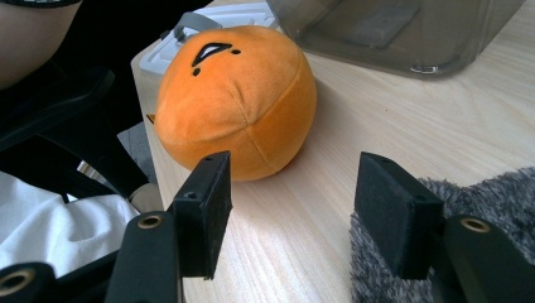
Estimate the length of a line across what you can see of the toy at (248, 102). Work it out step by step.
Physical span ≈ 10.8 cm
Edge pixels: (161, 81), (313, 119)
Span in pixels = √((313 - 161)² + (119 - 81)²) = 157 px
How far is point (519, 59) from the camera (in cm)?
19.7
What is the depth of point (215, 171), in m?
0.088
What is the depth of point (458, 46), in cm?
19.0
